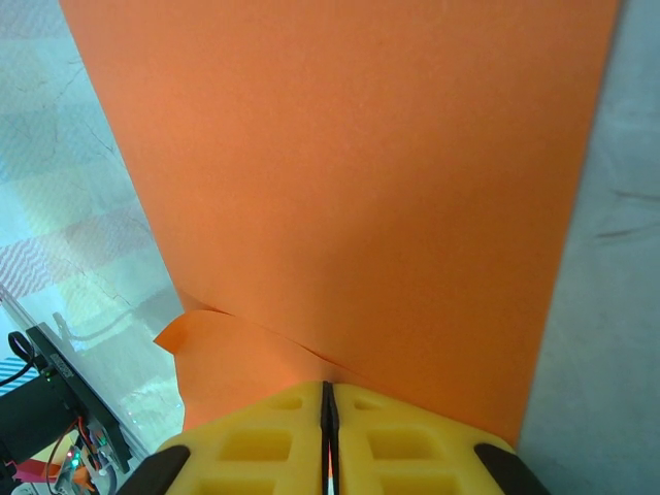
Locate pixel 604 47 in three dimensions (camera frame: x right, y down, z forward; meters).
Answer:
(0.027, -0.019, 0.038)

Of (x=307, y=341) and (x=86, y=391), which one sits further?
(x=86, y=391)

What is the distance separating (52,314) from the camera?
0.328 metres

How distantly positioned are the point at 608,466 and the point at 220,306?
0.087 metres

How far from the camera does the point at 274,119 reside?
0.069 metres

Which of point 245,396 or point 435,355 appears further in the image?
point 245,396

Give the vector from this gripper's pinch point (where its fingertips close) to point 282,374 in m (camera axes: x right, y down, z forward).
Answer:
(-0.013, -0.003, 0.012)

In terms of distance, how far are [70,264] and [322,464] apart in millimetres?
207

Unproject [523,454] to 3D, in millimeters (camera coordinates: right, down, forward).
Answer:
(32, 33, 64)

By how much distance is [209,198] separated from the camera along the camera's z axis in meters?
0.090

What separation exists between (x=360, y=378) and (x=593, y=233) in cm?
5.3

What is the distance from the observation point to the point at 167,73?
8.1 cm

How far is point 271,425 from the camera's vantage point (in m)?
0.069

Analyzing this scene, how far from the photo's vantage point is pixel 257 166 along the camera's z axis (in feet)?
0.252

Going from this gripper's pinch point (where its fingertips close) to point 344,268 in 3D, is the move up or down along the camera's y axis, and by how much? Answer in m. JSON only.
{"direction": "up", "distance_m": 0.032}

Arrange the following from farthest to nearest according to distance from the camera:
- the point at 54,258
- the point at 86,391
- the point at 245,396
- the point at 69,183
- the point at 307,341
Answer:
the point at 86,391 → the point at 54,258 → the point at 69,183 → the point at 245,396 → the point at 307,341

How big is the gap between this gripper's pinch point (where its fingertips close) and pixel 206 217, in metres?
0.051

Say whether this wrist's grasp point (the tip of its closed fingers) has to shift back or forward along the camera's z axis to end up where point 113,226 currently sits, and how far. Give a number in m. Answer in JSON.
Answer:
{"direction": "forward", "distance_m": 0.055}

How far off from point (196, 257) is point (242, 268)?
0.019m

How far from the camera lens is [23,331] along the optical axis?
51.5cm

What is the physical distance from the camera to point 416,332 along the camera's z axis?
69 millimetres

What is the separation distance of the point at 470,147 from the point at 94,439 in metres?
0.451

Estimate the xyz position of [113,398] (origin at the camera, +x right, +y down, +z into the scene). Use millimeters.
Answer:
(-155, 110, 294)

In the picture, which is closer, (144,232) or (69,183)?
(144,232)

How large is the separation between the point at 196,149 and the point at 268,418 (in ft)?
0.183

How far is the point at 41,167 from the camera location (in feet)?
0.589

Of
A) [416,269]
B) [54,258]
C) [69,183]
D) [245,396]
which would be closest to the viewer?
[416,269]
